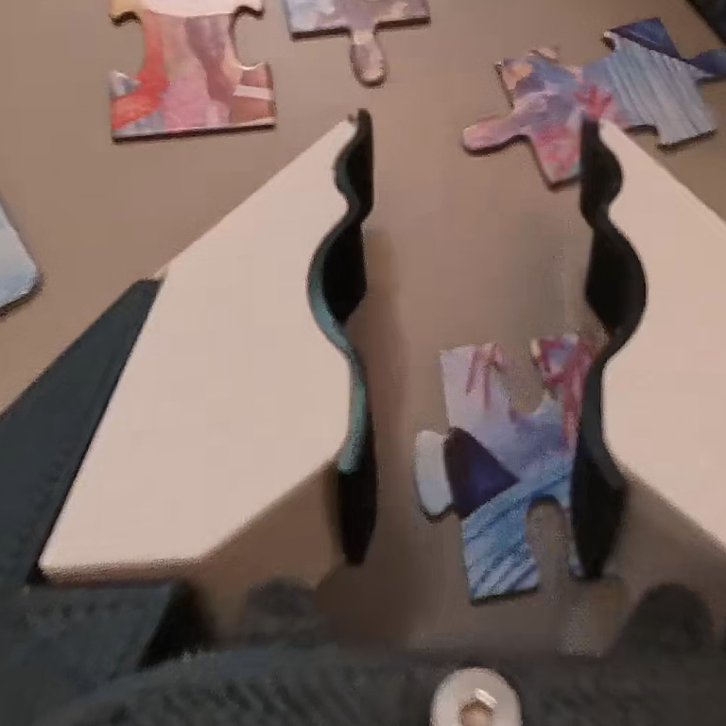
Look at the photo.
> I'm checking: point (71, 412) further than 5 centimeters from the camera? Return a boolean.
True
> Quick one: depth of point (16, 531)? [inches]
3.0 inches from the camera.
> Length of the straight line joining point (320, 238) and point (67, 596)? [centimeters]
Looks like 4.8 centimeters.
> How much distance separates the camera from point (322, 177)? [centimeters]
It's about 11.1 centimeters away.
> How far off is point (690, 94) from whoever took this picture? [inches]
Its depth is about 6.7 inches.
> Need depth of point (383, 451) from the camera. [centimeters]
Maybe 15.9 centimeters.
